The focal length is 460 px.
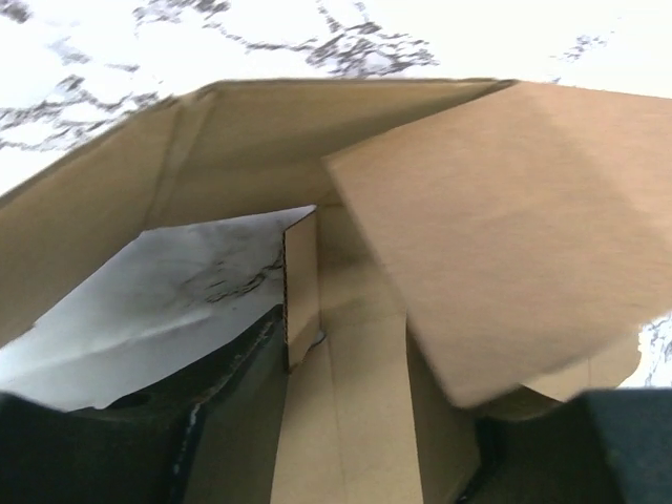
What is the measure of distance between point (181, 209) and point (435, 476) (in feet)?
0.33

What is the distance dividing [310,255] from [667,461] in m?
0.14

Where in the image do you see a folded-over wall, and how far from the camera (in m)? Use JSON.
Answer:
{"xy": [361, 358], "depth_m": 0.182}

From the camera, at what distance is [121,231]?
12.9 cm

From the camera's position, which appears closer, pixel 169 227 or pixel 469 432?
pixel 469 432

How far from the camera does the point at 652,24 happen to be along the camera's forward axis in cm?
32.7

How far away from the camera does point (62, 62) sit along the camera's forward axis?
0.414ft

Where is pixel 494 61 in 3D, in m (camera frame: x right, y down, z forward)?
(0.080, -0.096, 0.224)

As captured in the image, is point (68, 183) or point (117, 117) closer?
point (68, 183)

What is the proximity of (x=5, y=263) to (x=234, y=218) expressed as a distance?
0.06 meters

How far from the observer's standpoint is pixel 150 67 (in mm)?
138

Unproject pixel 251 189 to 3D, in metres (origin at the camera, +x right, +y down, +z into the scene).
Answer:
(-0.026, -0.020, 0.146)

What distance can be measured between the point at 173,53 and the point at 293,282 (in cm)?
8.2

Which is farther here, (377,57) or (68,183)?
(377,57)

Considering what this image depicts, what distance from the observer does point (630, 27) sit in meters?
0.31

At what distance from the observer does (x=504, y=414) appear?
0.202 feet

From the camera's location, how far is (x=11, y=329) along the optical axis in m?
0.12

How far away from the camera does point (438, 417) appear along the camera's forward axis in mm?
94
